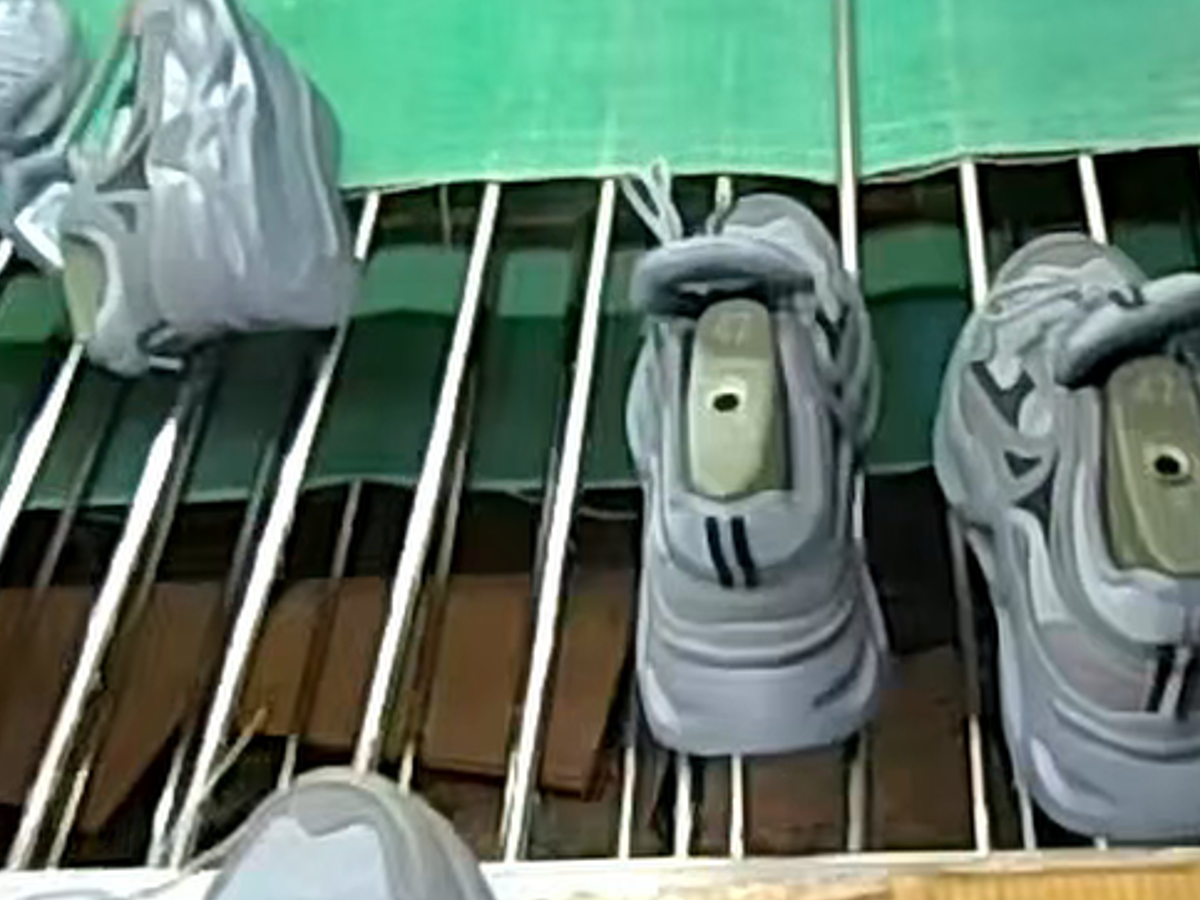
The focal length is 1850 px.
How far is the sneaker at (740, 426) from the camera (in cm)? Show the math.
Edges: (747, 197), (762, 760)
Real size across the view ≈ 25.2 cm
Size in pixels = √((762 − 747)² + (760 − 197)²) = 563 px
Depth = focal length × real size ÷ size in pixels = 1850 × 25.2 ÷ 563 = 82.8 cm
